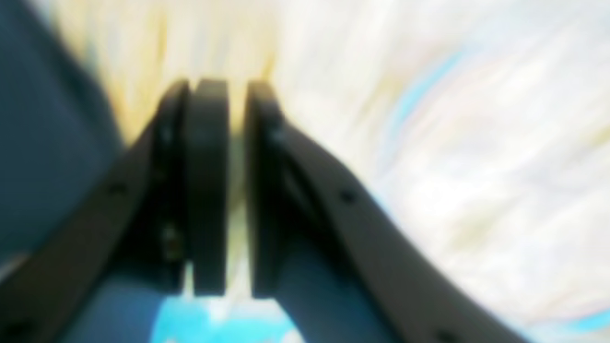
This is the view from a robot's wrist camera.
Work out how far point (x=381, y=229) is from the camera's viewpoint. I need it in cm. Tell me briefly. Roughly 7.8 cm from the viewpoint.
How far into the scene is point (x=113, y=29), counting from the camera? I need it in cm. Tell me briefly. Close to 12.5 cm.
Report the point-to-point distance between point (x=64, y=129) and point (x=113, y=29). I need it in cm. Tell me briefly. Somewhere around 2.9 cm.
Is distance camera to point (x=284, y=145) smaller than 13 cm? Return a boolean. true
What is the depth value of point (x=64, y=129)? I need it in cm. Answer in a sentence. That's 12.4 cm.
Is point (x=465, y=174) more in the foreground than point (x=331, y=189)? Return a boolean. false
